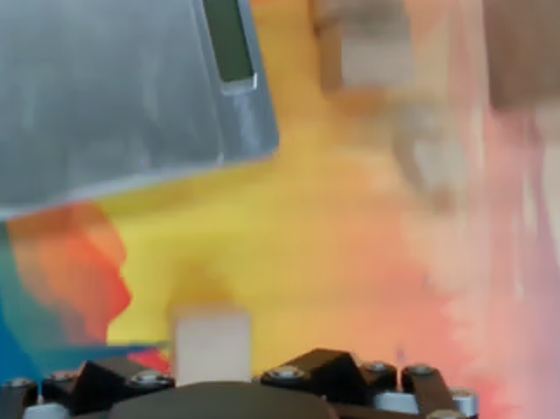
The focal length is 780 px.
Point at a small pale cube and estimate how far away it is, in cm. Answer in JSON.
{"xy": [214, 343], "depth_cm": 29.6}
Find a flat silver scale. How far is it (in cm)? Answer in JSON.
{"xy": [87, 56], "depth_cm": 30.6}
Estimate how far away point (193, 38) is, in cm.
31.4
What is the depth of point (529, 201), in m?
0.352
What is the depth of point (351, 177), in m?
0.338
